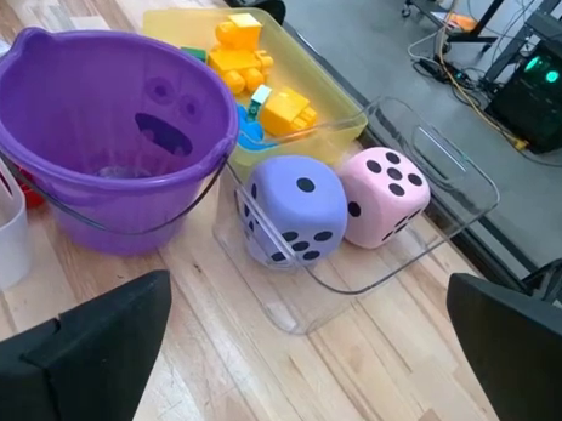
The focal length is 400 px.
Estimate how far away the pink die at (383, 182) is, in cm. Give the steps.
True size ~ 9.7 cm
Edge pixels: (380, 147), (390, 239)
Size in pixels = sqrt((390 - 380)**2 + (239 - 147)**2) = 93 px
Depth = focal length * true size / size in pixels = 400 * 9.7 / 93 = 41.7 cm
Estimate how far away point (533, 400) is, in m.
0.077
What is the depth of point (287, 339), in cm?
35.0
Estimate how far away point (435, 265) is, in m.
0.459
